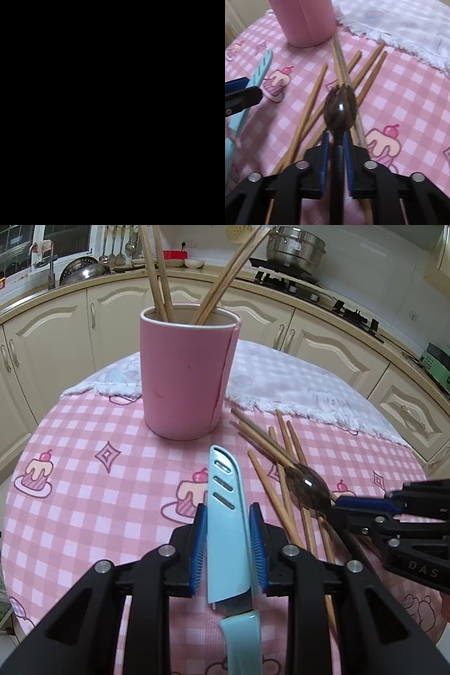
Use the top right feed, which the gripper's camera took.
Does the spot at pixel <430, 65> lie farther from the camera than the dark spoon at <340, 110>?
Yes
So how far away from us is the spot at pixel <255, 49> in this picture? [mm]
Roughly 221 mm
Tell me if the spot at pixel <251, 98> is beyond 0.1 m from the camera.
Yes
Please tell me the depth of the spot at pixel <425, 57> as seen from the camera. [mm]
Roughly 158 mm
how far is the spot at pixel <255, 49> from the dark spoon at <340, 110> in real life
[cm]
Roughly 19.8 cm
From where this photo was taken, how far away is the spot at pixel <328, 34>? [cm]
Roughly 19.4 cm
